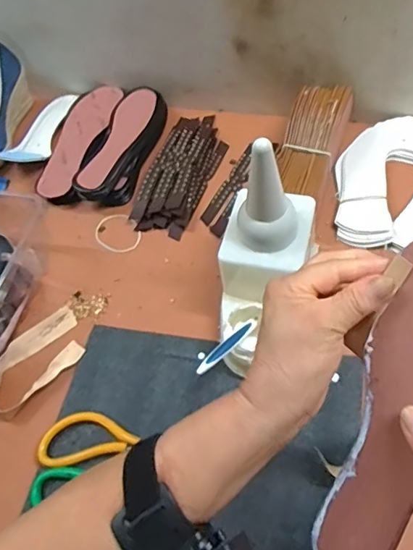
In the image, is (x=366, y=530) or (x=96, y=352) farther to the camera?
(x=96, y=352)

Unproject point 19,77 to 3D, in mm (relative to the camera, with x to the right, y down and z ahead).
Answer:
(-319, -344, 842)

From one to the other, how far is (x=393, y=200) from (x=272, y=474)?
1.275 feet

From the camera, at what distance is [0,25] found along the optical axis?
2.550 feet

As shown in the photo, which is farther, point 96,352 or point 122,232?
point 122,232

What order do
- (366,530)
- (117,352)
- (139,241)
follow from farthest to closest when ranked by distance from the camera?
1. (139,241)
2. (117,352)
3. (366,530)

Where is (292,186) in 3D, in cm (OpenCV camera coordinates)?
(12.0, -12.5, 65.7)

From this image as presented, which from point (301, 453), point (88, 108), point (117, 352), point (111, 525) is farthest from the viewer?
point (88, 108)

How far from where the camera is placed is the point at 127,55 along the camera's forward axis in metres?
0.81

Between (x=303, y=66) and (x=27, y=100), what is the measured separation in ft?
1.60

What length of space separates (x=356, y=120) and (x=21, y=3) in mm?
560

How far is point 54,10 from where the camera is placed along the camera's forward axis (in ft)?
2.45

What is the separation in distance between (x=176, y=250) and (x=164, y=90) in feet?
1.06

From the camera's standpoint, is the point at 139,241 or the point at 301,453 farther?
the point at 139,241

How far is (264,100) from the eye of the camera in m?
0.79

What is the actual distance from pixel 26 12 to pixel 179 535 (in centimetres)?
76.3

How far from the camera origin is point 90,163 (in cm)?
73.7

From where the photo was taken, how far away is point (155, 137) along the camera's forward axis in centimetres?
78.6

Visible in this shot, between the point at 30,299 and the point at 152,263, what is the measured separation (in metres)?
0.16

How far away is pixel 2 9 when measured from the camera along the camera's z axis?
753 millimetres

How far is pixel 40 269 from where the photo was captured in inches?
27.90

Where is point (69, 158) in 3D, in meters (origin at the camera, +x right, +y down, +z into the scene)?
(-0.210, -0.186, 0.769)

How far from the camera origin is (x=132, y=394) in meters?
0.60
